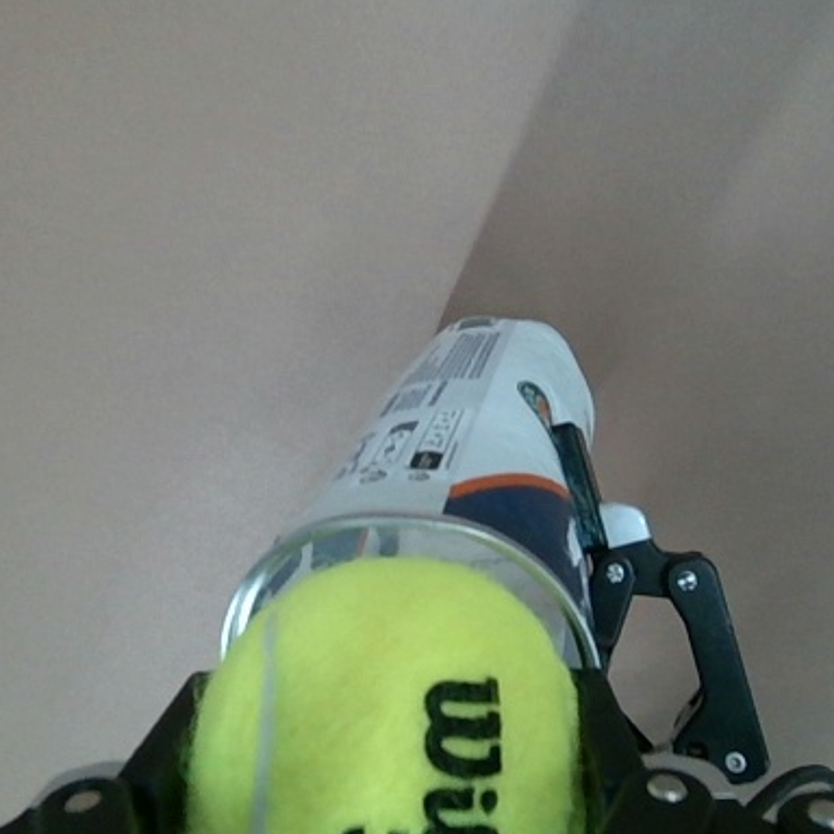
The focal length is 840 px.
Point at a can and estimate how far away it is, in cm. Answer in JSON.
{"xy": [455, 478], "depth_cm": 17.6}
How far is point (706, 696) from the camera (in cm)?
25.3
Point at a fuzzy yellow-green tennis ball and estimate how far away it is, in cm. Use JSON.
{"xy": [387, 735], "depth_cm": 11.9}
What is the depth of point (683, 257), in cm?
33.1
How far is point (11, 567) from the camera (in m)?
0.414
